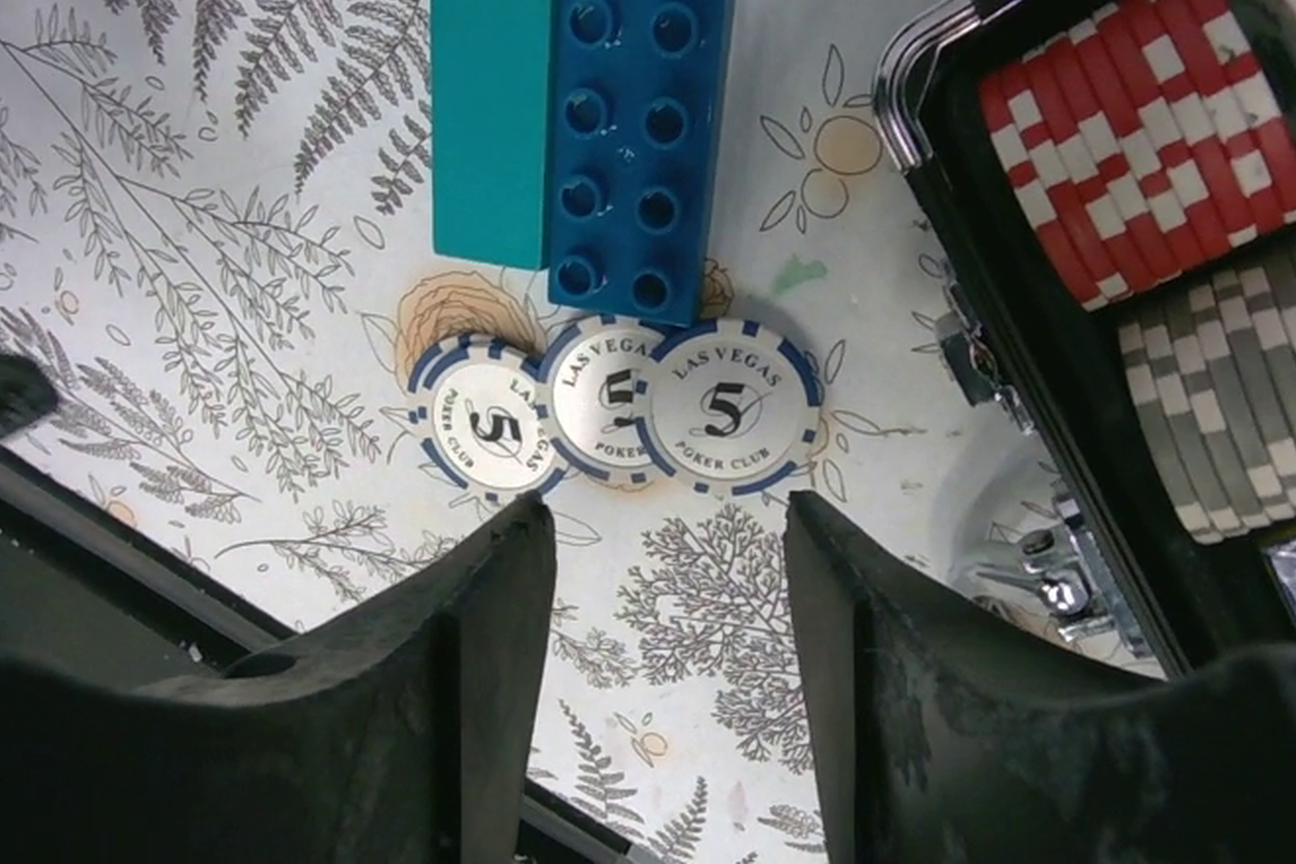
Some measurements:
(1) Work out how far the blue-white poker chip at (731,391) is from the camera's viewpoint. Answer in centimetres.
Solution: 18.1 cm
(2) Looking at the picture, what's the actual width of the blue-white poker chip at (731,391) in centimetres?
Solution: 3.7 cm
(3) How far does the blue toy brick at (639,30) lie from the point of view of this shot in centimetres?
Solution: 15.6 cm
